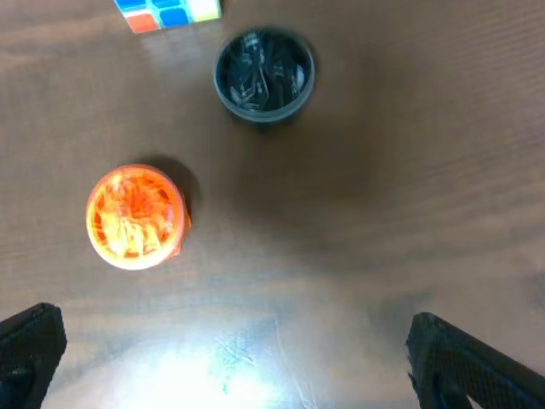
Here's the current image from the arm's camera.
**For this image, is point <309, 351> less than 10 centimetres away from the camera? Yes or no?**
No.

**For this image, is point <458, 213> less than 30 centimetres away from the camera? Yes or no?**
Yes.

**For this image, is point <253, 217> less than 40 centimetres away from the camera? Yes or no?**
Yes.

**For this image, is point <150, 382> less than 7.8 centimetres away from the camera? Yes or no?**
No.

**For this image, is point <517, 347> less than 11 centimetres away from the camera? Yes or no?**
No.

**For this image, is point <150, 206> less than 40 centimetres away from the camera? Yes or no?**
Yes.

